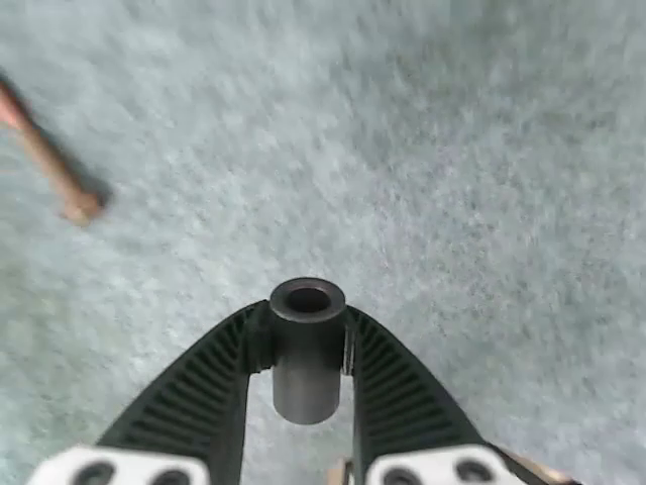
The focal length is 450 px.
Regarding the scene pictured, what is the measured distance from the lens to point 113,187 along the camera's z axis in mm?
211

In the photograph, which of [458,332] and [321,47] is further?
[458,332]

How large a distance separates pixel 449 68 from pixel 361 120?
0.041 metres

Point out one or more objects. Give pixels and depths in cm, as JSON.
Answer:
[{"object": "dark sleeve", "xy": [308, 350], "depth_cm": 11.5}, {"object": "bolt", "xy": [46, 157], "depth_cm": 19.9}]

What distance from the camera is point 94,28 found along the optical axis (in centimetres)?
19.0

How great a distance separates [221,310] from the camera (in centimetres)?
22.6

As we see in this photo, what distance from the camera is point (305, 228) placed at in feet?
0.694

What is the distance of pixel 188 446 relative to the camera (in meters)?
0.080

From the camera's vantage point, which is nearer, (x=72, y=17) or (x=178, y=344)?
(x=72, y=17)

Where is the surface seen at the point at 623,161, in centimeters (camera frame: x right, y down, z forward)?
(12.3, -3.5, 19.3)

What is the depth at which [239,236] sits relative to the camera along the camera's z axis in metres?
0.215

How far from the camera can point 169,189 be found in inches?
8.27

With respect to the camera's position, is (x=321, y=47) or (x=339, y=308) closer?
(x=339, y=308)

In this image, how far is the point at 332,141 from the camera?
0.652 ft

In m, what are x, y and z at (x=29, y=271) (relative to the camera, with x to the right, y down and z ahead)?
(-0.151, 0.014, 0.227)

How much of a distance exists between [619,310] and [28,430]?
0.316 m

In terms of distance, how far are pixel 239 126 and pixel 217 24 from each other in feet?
0.134

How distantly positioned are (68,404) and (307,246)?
0.529 ft
